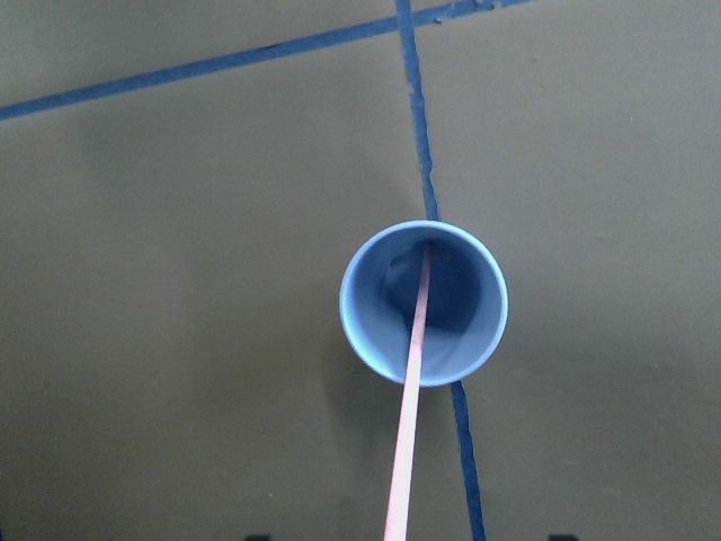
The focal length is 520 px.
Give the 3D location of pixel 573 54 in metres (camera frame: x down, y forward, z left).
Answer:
(-0.139, 0.337, -0.137)

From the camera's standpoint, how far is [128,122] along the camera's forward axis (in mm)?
386

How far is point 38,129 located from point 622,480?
497 millimetres

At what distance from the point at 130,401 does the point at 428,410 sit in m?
0.231

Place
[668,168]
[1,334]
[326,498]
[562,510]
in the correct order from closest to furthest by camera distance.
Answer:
[668,168]
[562,510]
[326,498]
[1,334]

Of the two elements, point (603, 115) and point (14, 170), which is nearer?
point (603, 115)

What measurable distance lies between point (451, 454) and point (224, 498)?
0.584 ft

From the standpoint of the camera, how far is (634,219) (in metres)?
0.341

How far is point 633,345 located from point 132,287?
36.2 cm

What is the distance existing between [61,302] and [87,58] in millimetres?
187

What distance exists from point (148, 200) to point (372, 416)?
231 mm

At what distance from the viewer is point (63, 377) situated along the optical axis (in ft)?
1.354

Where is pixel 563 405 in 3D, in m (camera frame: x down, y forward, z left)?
(0.094, 0.359, -0.139)

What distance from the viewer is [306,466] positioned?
39.0cm

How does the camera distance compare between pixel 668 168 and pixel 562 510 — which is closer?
pixel 668 168

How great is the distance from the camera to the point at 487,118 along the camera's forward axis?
349 millimetres

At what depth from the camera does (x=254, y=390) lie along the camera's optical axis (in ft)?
1.283

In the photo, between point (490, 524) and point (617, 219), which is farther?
point (490, 524)

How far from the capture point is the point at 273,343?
38.5 centimetres

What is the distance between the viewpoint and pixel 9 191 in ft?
1.329

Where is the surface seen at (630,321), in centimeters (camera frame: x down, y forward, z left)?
(3.5, 34.7, -17.9)

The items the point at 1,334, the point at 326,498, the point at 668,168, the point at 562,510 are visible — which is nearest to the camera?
the point at 668,168

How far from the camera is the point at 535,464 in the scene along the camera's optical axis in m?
0.365
